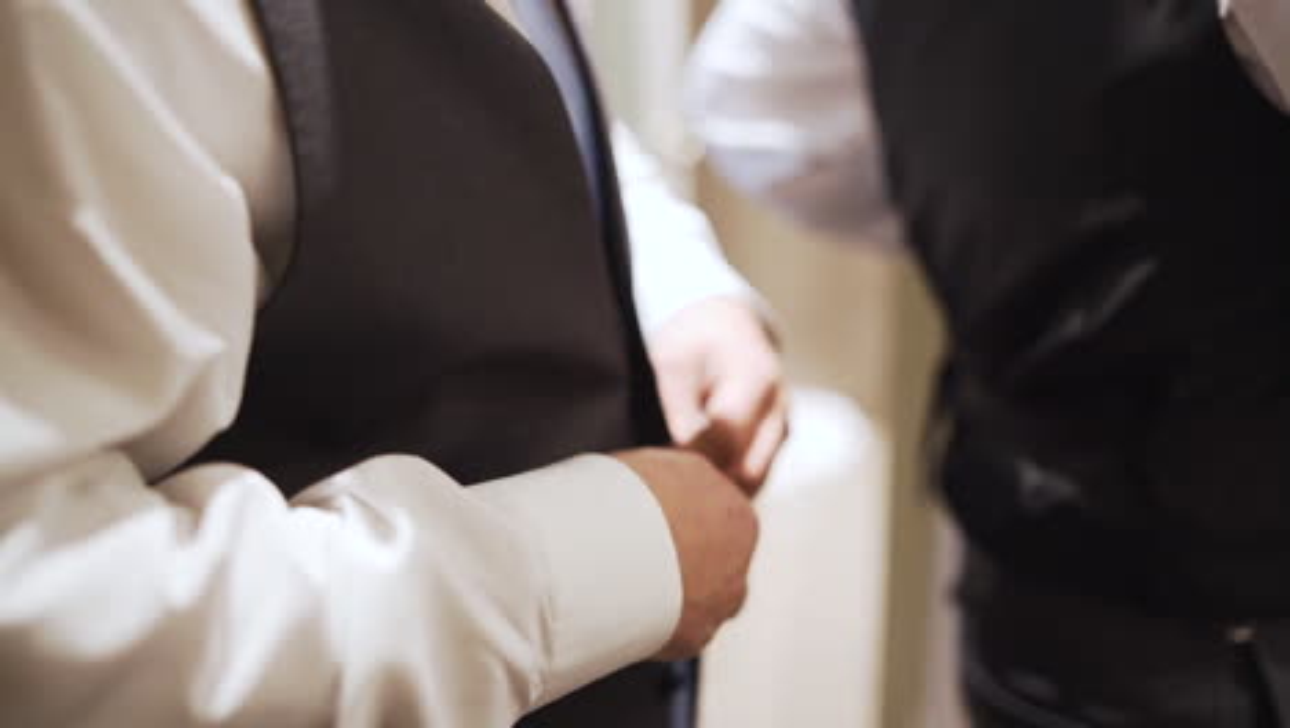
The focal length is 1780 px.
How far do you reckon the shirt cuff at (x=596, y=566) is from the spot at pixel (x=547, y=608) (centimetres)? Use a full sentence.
A straight line from the shirt cuff at (x=596, y=566) to the spot at pixel (x=547, y=608) would be 3.4 centimetres long.
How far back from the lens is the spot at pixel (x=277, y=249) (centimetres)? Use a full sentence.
Relative to the camera, the spot at pixel (x=277, y=249) sits at a depth of 74.6 centimetres.
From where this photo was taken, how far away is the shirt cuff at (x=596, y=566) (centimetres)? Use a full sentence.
The shirt cuff at (x=596, y=566) lies at roughly 79.0 centimetres from the camera.
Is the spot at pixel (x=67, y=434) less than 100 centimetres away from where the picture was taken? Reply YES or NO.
YES
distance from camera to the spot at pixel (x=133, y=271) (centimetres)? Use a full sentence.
The camera is separated from the spot at pixel (x=133, y=271) by 68.2 centimetres.
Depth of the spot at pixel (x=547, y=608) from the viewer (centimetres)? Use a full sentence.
The camera sees the spot at pixel (x=547, y=608) at a depth of 76.8 centimetres.
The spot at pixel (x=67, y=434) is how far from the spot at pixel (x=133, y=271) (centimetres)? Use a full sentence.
A straight line from the spot at pixel (x=133, y=271) to the spot at pixel (x=67, y=434) would be 6.7 centimetres long.
